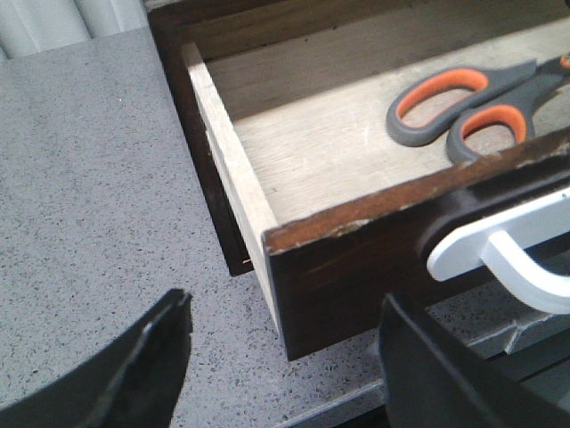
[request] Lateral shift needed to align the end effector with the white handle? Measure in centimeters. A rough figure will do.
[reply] right 7 centimetres
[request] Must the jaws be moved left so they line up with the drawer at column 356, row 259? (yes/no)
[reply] no
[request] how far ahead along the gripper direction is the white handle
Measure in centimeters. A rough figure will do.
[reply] 3 centimetres
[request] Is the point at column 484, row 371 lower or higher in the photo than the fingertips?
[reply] lower
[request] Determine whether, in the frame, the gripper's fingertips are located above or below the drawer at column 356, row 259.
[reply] below
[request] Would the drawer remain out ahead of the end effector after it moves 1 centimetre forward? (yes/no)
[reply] yes
